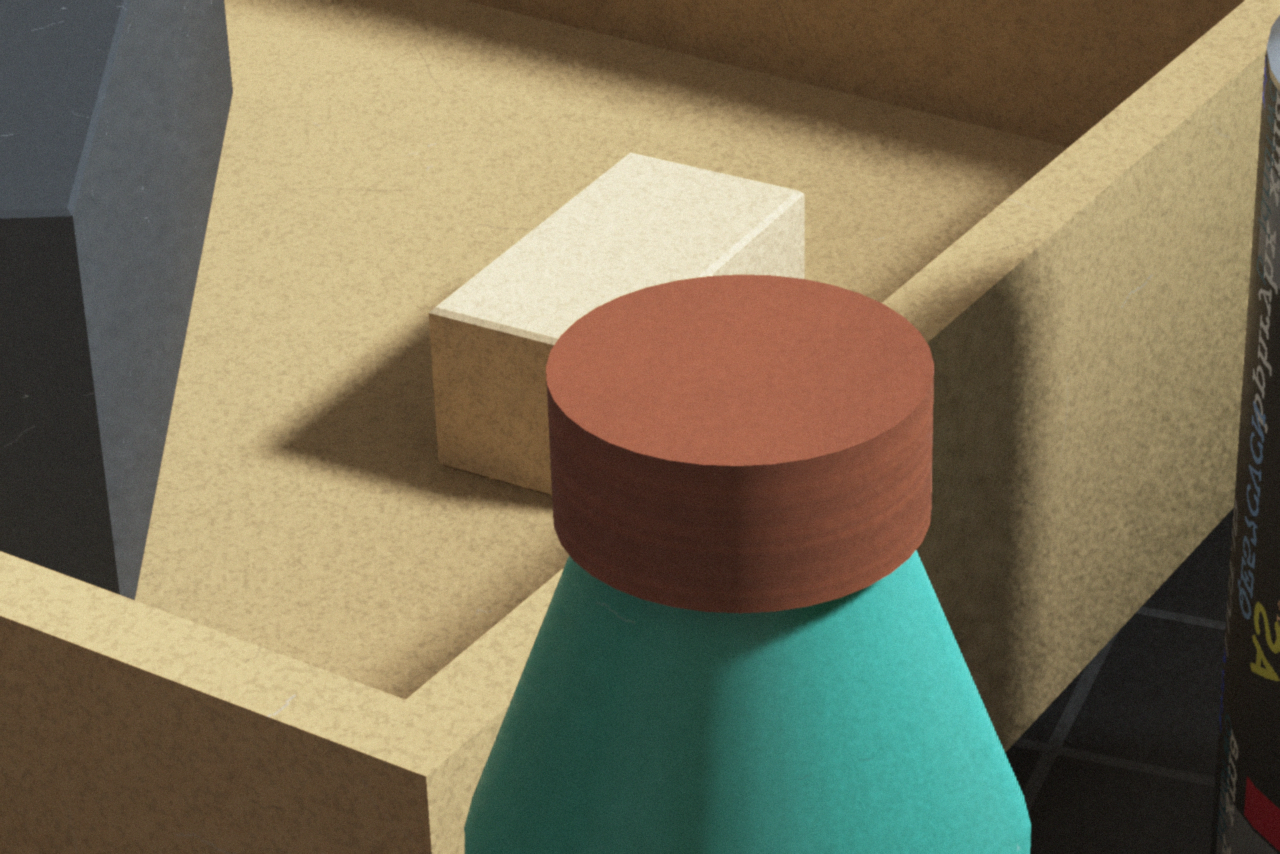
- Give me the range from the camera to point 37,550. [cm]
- 48.4 cm.
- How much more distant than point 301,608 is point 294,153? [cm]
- 12.9 cm.
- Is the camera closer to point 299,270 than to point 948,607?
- No.
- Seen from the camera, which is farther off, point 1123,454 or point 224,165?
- Point 224,165.
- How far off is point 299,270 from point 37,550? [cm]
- 11.8 cm.
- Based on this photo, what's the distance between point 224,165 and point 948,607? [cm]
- 22.8 cm.
